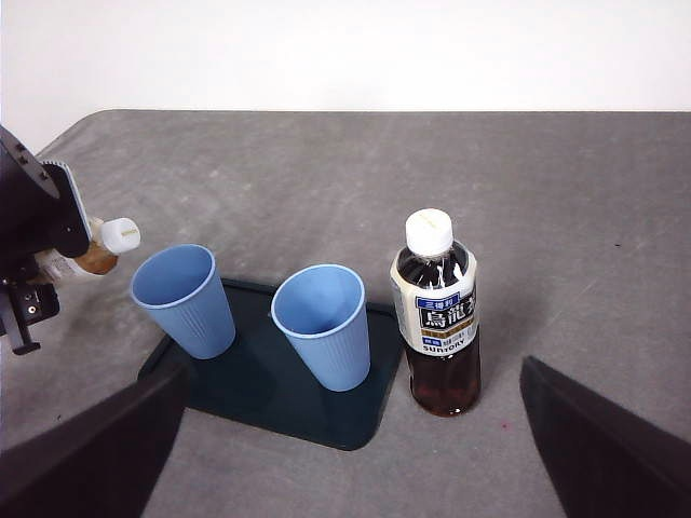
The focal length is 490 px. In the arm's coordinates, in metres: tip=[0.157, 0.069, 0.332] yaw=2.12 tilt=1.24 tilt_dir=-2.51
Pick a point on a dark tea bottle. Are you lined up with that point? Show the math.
Dark tea bottle: pixel (433, 270)
Spot straight below the gripper: below the picture
Gap right in the picture: about 0.024 m
Gap up in the picture: about 0.168 m
Picture right, in the arm's axes = (cos(yaw), sin(yaw)) = (cos(2.12), sin(2.12)) = (-0.522, 0.853)
Picture up, in the arm's axes = (-sin(yaw), cos(yaw)) = (-0.853, -0.522)
Move = gap right * picture right + gap up * picture up = 0.024 * (-0.522, 0.853) + 0.168 * (-0.853, -0.522) = (-0.156, -0.067) m
Target = tip + move = (0.157, 0.069) + (-0.156, -0.067) = (0.001, 0.002) m
Distance to move = sqrt((-0.156)^2 + (-0.067)^2) = 0.170 m
Lined up (within 0.02 m)? 0.170 >= 0.02, so no
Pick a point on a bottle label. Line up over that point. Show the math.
Bottle label: pixel (437, 318)
Spot straight below the gripper: below the picture
Gap right in the picture: about 0.022 m
Gap up in the picture: about 0.157 m
Picture right, in the arm's axes = (cos(yaw), sin(yaw)) = (cos(2.12), sin(2.12)) = (-0.522, 0.853)
Picture up, in the arm's axes = (-sin(yaw), cos(yaw)) = (-0.853, -0.522)
Move = gap right * picture right + gap up * picture up = 0.022 * (-0.522, 0.853) + 0.157 * (-0.853, -0.522) = (-0.145, -0.063) m
Target = tip + move = (0.157, 0.069) + (-0.145, -0.063) = (0.012, 0.006) m
Distance to move = sqrt((-0.145)^2 + (-0.063)^2) = 0.158 m
Lined up already (within 0.02 m)? 0.158 >= 0.02, so no
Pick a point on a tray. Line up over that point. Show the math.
Tray: pixel (260, 385)
Spot straight below the gripper: below the picture
Gap right in the picture: about -0.163 m
Gap up in the picture: about 0.214 m
Picture right, in the arm's axes = (cos(yaw), sin(yaw)) = (cos(2.12), sin(2.12)) = (-0.522, 0.853)
Picture up, in the arm's axes = (-sin(yaw), cos(yaw)) = (-0.853, -0.522)
Move = gap right * picture right + gap up * picture up = -0.163 * (-0.522, 0.853) + 0.214 * (-0.853, -0.522) = (-0.097, -0.251) m
Target = tip + move = (0.157, 0.069) + (-0.097, -0.251) = (0.060, -0.182) m
Distance to move = sqrt((-0.097)^2 + (-0.251)^2) = 0.269 m
Lined up already (within 0.02 m)? 0.269 >= 0.02, so no
